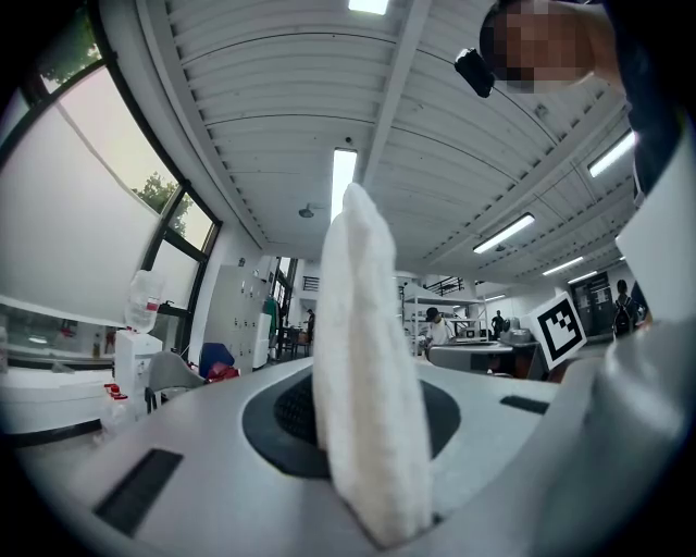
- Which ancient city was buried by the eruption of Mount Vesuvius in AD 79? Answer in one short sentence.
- The Roman city of Pompeii was buried by the eruption.
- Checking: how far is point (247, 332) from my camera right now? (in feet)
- 7.4 ft
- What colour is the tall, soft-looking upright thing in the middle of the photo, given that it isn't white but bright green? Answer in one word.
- White
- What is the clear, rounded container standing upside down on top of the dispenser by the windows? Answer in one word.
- Bottle
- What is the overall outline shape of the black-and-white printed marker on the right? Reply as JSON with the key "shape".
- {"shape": "square"}
